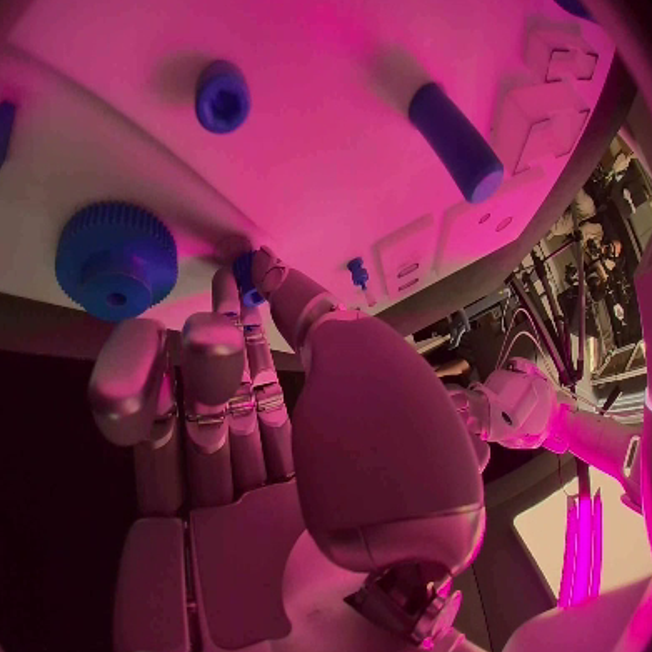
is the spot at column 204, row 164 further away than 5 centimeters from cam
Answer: Yes.
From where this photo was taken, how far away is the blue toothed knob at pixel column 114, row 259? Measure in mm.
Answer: I'd say 63 millimeters.
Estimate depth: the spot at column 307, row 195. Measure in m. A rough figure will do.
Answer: It's roughly 0.10 meters from the lens.
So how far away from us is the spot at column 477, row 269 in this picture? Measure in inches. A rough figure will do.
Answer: Roughly 13 inches from the viewpoint.
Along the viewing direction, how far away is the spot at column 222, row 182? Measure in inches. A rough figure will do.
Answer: Estimated at 3 inches.
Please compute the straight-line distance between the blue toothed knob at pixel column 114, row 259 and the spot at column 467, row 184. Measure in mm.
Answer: It's about 130 millimeters.
